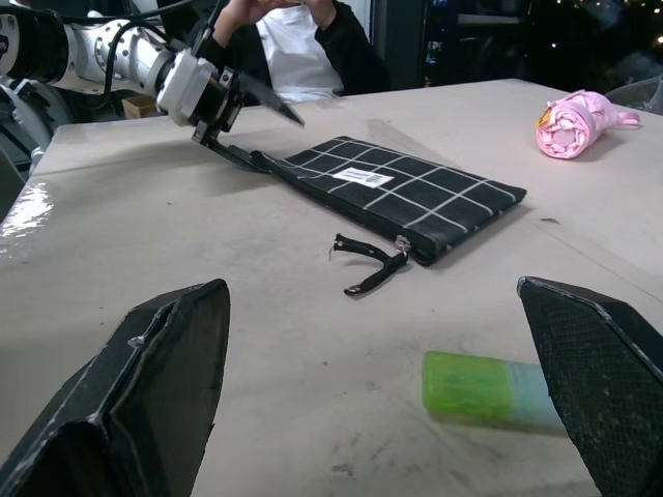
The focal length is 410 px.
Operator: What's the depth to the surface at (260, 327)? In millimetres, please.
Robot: 222 millimetres
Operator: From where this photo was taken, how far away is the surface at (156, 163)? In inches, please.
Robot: 17.4 inches
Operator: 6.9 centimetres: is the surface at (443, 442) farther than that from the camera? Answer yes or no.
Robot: yes
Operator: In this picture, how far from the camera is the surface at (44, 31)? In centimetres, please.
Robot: 36.1 centimetres
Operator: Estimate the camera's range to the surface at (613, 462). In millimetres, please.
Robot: 69 millimetres
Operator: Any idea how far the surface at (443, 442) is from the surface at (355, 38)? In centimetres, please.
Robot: 88.6 centimetres
